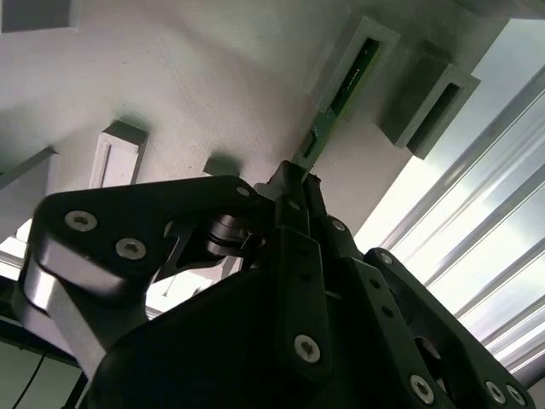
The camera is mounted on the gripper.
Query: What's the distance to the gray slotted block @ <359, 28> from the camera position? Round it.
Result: 12 centimeters
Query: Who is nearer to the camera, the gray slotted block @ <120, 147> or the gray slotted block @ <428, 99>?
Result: The gray slotted block @ <428, 99>
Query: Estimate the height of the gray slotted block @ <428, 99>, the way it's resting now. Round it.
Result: 2 centimeters
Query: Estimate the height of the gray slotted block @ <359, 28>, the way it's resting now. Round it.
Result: 2 centimeters
